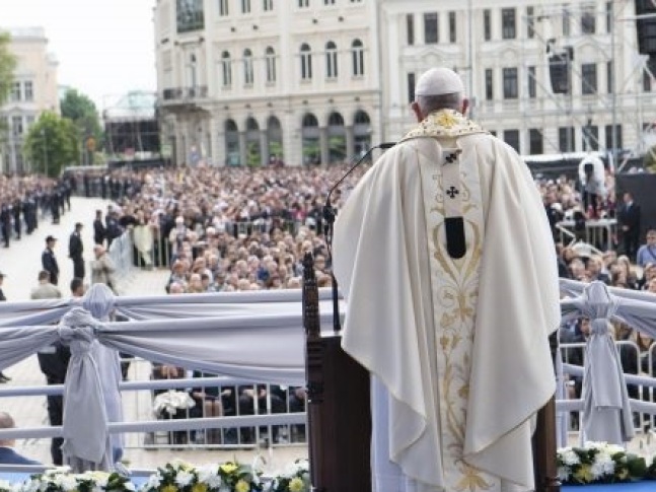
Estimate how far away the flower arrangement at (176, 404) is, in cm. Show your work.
Opposite edges: (152, 409), (195, 401)
Physical span ~ 31.4 cm
Span in the image = sqrt((195 - 152)**2 + (409 - 401)**2) = 44 px
Focal length ~ 1820 px
Depth = focal length * physical span / span in the image = 1820 * 31.4 / 44 = 1298.8 cm
